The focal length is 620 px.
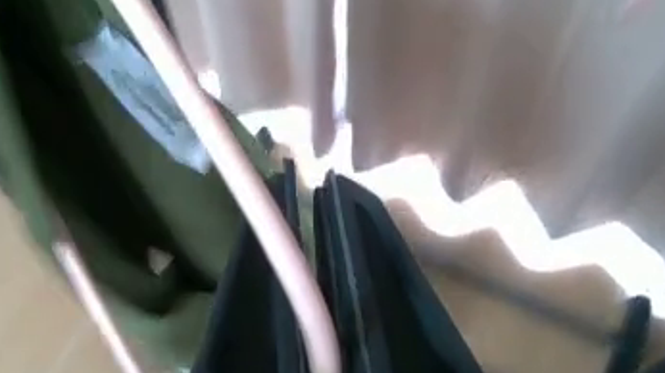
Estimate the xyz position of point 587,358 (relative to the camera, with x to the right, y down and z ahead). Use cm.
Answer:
(38.5, 26.4, 98.7)

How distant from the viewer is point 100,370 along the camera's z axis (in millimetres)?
983

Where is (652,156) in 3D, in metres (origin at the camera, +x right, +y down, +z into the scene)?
(0.397, -0.036, 0.832)

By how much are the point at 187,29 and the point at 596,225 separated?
693 mm

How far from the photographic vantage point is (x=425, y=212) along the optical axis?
1093 millimetres

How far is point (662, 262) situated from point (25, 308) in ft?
3.388

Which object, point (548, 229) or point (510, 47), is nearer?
point (510, 47)

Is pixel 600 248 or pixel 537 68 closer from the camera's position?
pixel 537 68

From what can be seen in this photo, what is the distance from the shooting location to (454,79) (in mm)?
833

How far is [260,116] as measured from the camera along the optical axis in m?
1.060

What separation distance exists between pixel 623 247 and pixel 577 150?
235 mm

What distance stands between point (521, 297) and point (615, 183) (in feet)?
0.778

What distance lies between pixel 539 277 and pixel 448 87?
38.1 cm

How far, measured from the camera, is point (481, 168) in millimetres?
974

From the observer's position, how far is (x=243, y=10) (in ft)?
2.763

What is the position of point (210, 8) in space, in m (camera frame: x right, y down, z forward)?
(-0.169, -0.243, 0.856)

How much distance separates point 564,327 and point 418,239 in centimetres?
26.4

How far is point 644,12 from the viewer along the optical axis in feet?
2.150

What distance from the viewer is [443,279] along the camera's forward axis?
3.438 ft

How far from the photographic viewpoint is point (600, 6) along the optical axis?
26.18 inches
